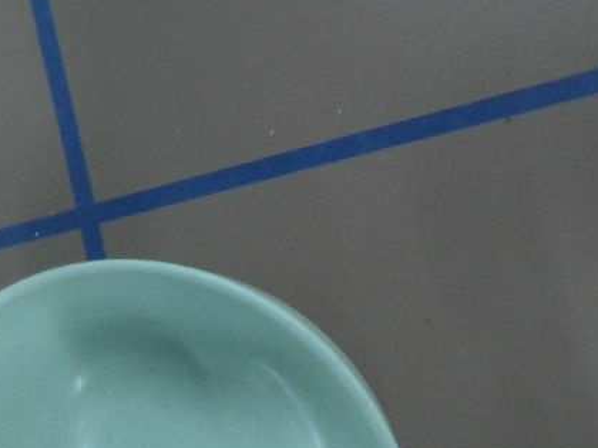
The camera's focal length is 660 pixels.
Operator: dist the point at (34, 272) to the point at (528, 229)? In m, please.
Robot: ~0.235 meters.
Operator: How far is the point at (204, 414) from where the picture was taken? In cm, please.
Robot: ~20.2 centimeters.
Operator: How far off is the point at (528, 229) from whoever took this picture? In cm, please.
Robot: ~26.6 centimeters.
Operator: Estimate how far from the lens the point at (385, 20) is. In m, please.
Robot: ~0.282 meters.
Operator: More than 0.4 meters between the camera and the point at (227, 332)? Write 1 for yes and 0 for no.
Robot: 0
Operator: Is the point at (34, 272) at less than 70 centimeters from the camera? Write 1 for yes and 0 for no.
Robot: 1
